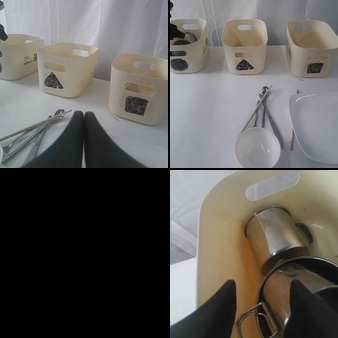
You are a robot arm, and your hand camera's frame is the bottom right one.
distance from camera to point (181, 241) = 42.1 centimeters
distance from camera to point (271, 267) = 24.0 centimeters
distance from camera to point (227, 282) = 11.1 centimeters
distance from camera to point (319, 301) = 8.9 centimeters
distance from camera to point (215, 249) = 19.4 centimeters
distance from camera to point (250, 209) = 25.9 centimeters
